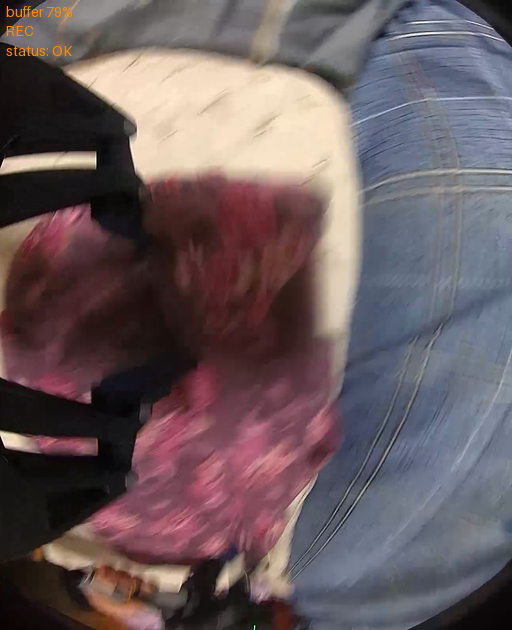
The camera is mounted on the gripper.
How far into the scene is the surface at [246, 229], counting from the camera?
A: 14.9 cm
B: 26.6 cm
A
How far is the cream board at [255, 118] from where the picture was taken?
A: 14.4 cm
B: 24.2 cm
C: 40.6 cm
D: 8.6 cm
A
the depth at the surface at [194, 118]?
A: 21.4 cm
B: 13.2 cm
B
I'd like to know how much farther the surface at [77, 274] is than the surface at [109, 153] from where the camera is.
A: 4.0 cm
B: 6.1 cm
B
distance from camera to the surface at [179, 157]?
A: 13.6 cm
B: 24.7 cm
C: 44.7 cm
A
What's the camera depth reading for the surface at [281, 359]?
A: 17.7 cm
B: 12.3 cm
A
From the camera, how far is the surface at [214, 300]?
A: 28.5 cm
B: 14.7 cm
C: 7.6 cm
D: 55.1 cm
B
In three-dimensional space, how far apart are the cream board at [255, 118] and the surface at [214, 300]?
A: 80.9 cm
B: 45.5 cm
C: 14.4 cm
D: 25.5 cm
C
